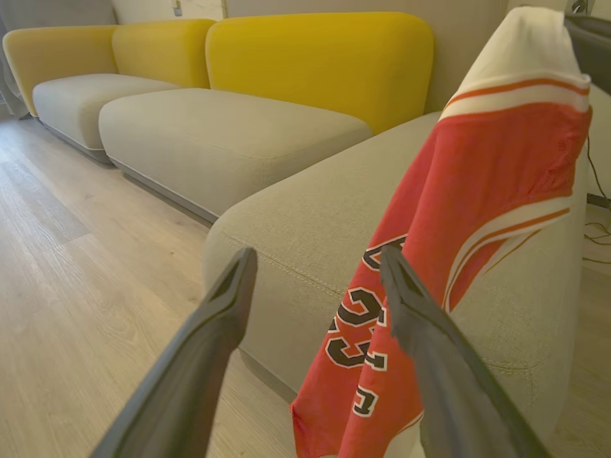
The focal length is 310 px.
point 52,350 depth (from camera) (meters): 0.742
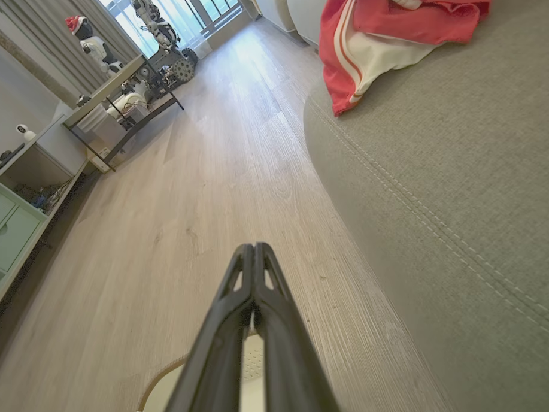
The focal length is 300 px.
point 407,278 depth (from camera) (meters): 0.248
